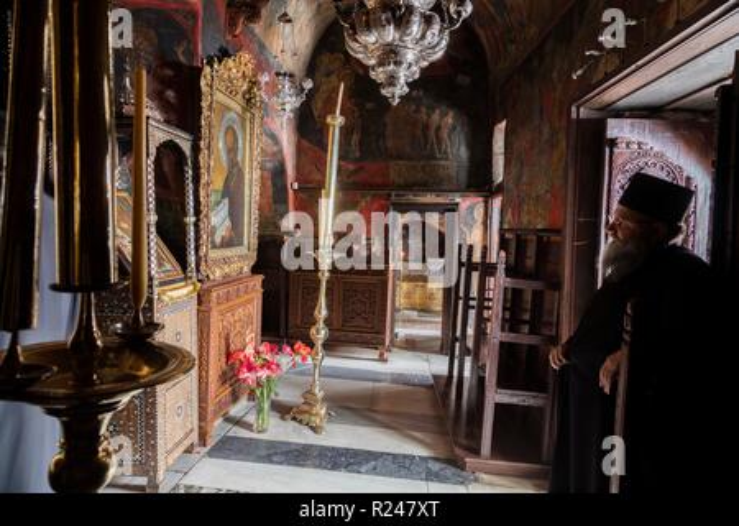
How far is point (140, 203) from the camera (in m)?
0.487
